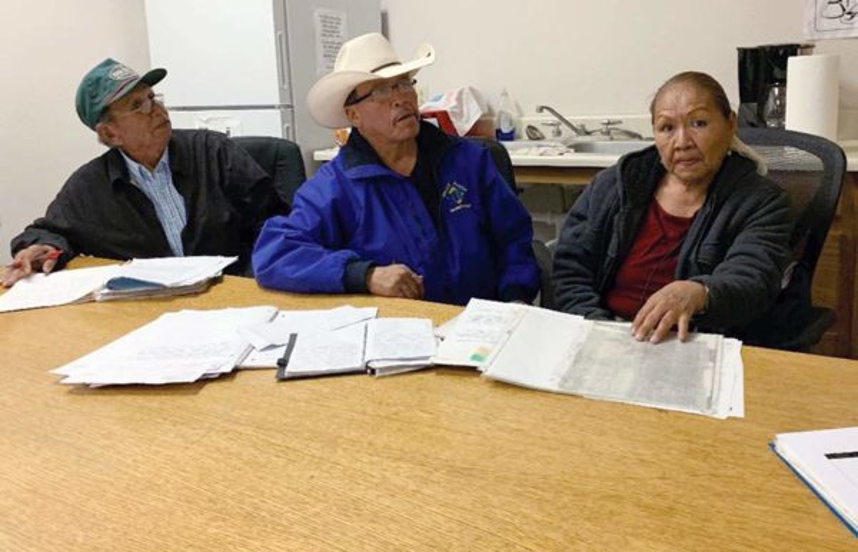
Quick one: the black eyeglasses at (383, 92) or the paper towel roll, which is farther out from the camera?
The paper towel roll
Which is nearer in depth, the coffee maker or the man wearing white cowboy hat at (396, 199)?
The man wearing white cowboy hat
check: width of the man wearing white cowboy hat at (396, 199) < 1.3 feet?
No
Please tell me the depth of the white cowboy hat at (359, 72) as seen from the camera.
About 10 feet
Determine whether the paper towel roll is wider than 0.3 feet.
Yes
